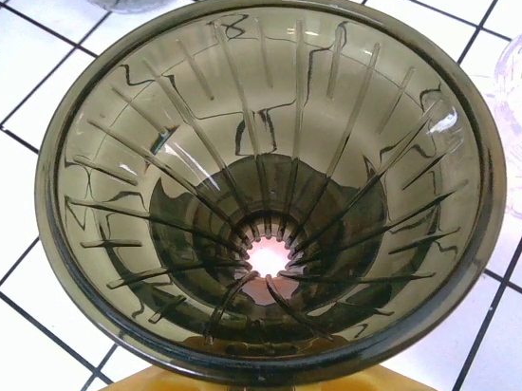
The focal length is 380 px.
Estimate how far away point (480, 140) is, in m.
0.082
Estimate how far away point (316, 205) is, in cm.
15.0
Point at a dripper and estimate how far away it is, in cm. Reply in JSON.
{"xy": [266, 170], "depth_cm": 14.7}
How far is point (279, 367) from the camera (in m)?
0.061
